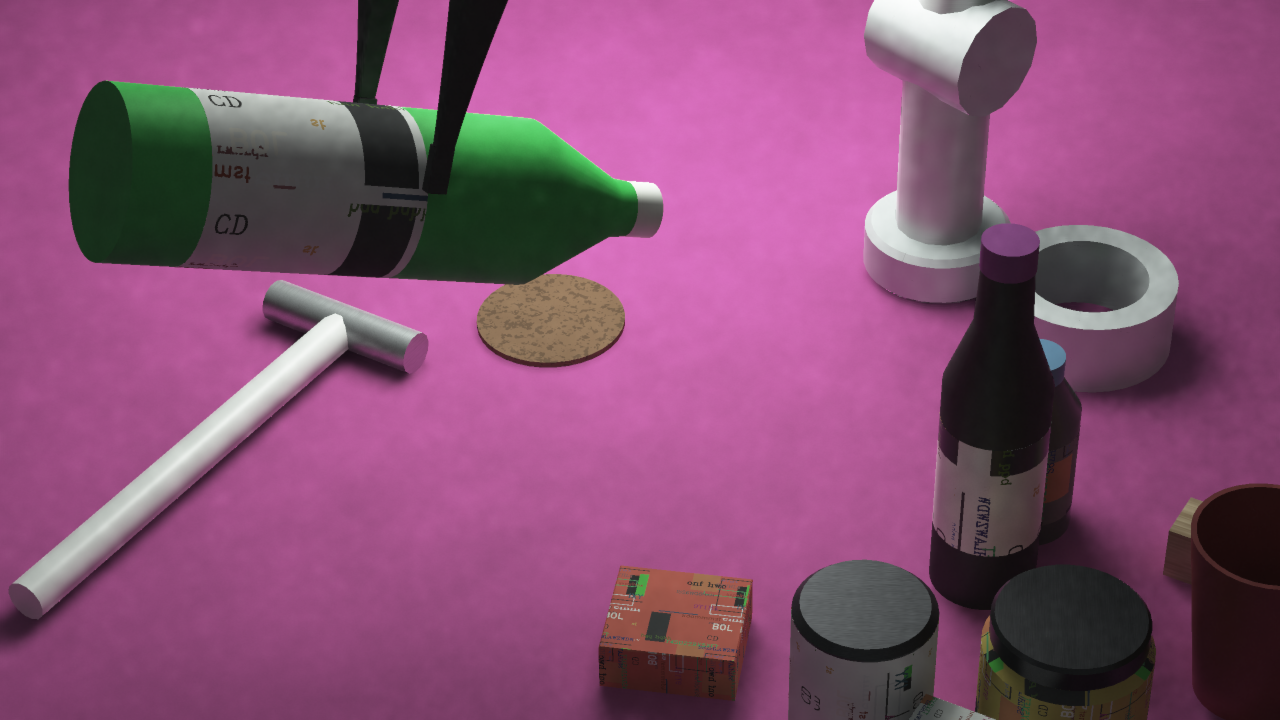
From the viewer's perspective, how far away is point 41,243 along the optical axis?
1.806m

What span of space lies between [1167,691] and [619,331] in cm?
43.8

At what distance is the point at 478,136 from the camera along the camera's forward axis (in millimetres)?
1376

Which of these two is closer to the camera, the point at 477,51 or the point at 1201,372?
the point at 477,51

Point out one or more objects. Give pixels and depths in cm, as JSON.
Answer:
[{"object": "coaster", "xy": [551, 321], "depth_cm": 172.2}, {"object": "bottle", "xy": [333, 189], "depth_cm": 132.2}]

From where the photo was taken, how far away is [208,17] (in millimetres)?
2038

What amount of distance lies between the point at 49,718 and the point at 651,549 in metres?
0.349

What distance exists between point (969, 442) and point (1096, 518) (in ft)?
0.534

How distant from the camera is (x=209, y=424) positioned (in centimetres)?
161.0

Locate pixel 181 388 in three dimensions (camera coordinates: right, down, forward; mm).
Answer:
(-284, 18, 1679)

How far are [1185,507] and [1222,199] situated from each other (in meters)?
0.367

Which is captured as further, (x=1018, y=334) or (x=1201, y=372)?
(x=1201, y=372)

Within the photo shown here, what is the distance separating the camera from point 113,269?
178.1 centimetres

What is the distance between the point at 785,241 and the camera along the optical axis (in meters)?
1.796

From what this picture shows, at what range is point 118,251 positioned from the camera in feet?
4.231

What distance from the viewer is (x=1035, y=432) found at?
56.69 inches

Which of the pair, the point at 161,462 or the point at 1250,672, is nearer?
the point at 1250,672

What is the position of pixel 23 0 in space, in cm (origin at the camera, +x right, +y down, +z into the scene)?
(-47.0, -27.4, 206.2)
